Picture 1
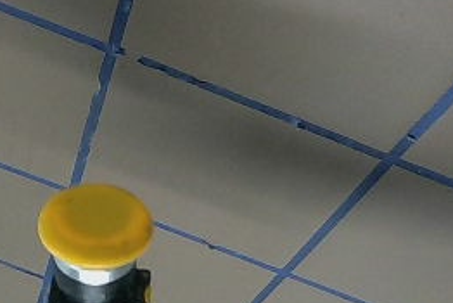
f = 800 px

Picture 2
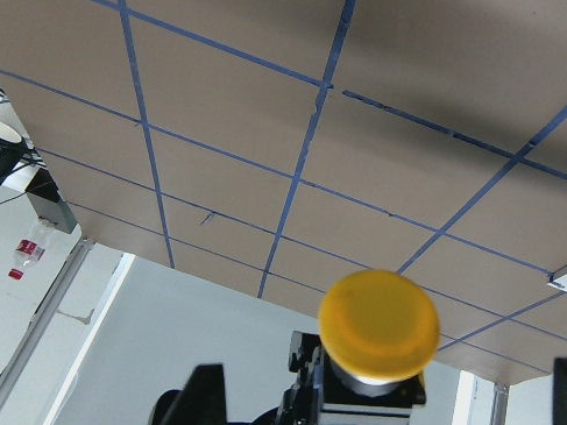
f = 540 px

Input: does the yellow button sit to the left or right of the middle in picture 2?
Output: right
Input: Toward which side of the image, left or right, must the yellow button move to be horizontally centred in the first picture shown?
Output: right
